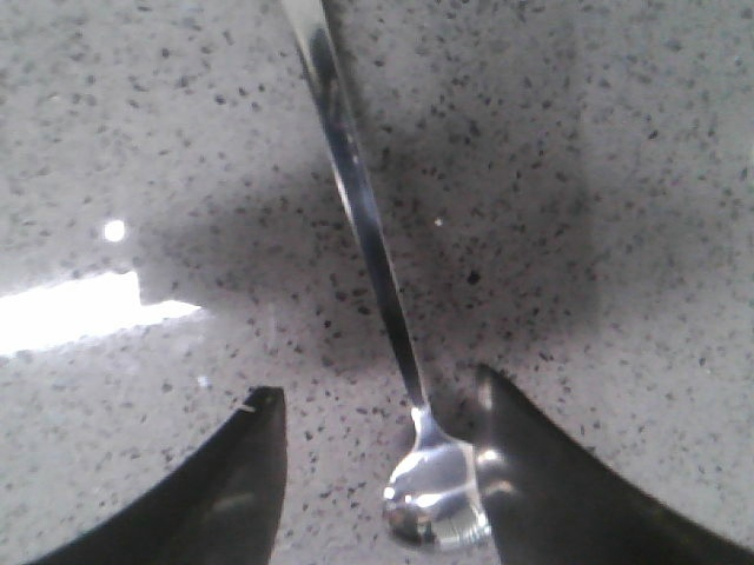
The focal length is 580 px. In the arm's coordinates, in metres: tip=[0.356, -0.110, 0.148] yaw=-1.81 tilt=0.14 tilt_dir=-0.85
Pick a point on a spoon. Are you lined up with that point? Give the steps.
Spoon: at (432, 511)
Where the gripper would land: (374, 355)
Gap right in the picture ≈ 0.015 m
Gap up in the picture ≈ -0.046 m
Picture right, in the arm's axes = (cos(yaw), sin(yaw)) = (cos(-1.81), sin(-1.81)) = (-0.237, -0.972)
Picture up, in the arm's axes = (-sin(yaw), cos(yaw)) = (0.972, -0.237)
Move = gap right × picture right + gap up × picture up = 0.015 × (-0.237, -0.972) + (-0.046) × (0.972, -0.237) = (-0.048, -0.004) m
Target = tip + move = (0.356, -0.110) + (-0.048, -0.004) = (0.308, -0.114) m
Length of the move = √((-0.048)² + (-0.004)²) = 0.048 m
Lined up (within 0.02 m)? 0.048 ≥ 0.02, so no
